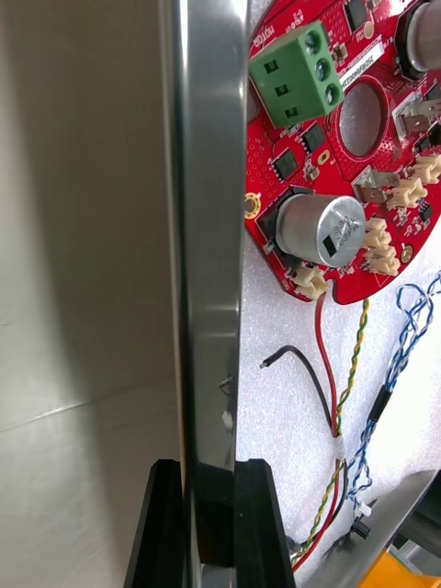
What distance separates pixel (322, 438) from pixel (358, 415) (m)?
roughly 0.041 meters

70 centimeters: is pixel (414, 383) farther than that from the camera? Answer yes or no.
No.

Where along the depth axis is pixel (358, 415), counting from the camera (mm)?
It's 281 millimeters away.

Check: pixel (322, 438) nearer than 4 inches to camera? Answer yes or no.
No.

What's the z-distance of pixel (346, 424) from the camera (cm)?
That's 27.3 centimeters.

